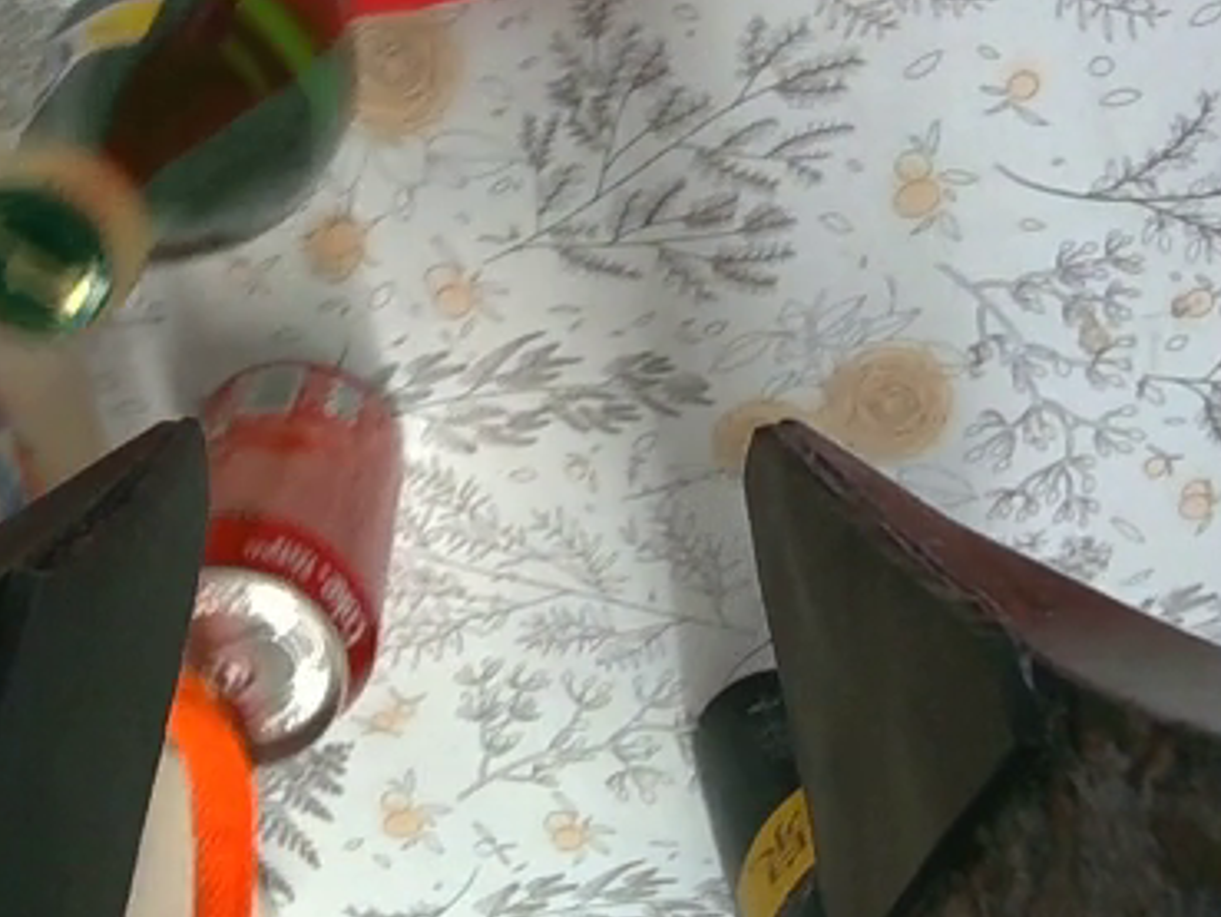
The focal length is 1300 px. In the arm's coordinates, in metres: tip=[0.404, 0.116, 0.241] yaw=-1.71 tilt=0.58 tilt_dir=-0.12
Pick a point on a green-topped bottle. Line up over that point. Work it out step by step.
Green-topped bottle: pixel (193, 114)
Going straight down, the gripper lands at: (494, 99)
Error right in the picture ≈ -0.054 m
Error up in the picture ≈ 0.020 m
Picture right, in the arm's axes = (cos(yaw), sin(yaw)) = (cos(-1.71), sin(-1.71)) = (-0.139, -0.990)
Picture up, in the arm's axes = (-sin(yaw), cos(yaw)) = (0.990, -0.139)
Move = error right × picture right + error up × picture up = -0.054 × (-0.139, -0.990) + 0.020 × (0.990, -0.139) = (0.027, 0.051) m
Goal = tip + move = (0.404, 0.116) + (0.027, 0.051) = (0.431, 0.167) m
Length of the move = √(0.027² + 0.051²) = 0.058 m
Lined up before moving (within 0.02 m)? 0.058 ≥ 0.02, so no
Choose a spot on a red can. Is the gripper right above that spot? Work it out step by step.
Red can: pixel (306, 438)
Going straight down, the gripper lands at: (494, 99)
Error right in the picture ≈ -0.049 m
Error up in the picture ≈ -0.078 m
Picture right, in the arm's axes = (cos(yaw), sin(yaw)) = (cos(-1.71), sin(-1.71)) = (-0.139, -0.990)
Picture up, in the arm's axes = (-sin(yaw), cos(yaw)) = (0.990, -0.139)
Move = error right × picture right + error up × picture up = -0.049 × (-0.139, -0.990) + (-0.078) × (0.990, -0.139) = (-0.070, 0.059) m
Goal = tip + move = (0.404, 0.116) + (-0.070, 0.059) = (0.334, 0.175) m
Length of the move = √((-0.070)² + 0.059²) = 0.092 m
Lined up (within 0.02 m)? 0.092 ≥ 0.02, so no
